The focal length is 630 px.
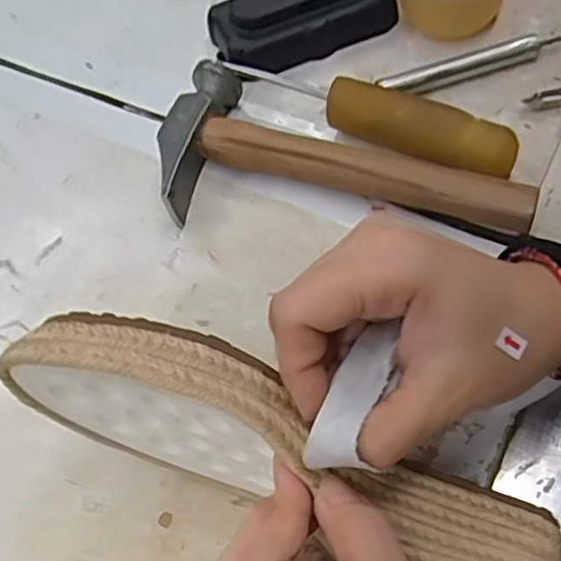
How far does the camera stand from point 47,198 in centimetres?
38.7

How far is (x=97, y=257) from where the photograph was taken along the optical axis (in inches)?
14.15

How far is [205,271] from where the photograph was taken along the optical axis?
343 millimetres

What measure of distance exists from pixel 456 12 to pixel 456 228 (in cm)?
14.4

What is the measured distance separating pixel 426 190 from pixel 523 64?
122mm

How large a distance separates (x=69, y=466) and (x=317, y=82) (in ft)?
0.838

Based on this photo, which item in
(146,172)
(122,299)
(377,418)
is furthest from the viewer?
(146,172)

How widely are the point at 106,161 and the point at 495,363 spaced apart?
27.1 centimetres

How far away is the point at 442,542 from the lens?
20.8 cm

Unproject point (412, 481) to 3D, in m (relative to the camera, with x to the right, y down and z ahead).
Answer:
(0.051, 0.077, 0.226)

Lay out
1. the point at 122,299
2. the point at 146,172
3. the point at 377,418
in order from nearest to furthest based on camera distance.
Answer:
the point at 377,418 → the point at 122,299 → the point at 146,172

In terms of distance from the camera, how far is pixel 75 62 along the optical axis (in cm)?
44.4

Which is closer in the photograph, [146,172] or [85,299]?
[85,299]

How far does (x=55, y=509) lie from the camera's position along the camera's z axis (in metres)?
0.286

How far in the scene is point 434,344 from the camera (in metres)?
0.200

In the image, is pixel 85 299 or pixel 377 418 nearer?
pixel 377 418

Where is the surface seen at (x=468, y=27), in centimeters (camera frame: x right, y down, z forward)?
(11.9, -15.2, 40.4)

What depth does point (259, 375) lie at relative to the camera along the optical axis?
222mm

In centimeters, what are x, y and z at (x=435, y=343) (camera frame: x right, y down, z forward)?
(5.1, 2.1, 20.0)

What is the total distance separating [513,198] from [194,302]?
0.558ft

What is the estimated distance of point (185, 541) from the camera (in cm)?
26.6

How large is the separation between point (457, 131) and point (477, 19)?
104 millimetres
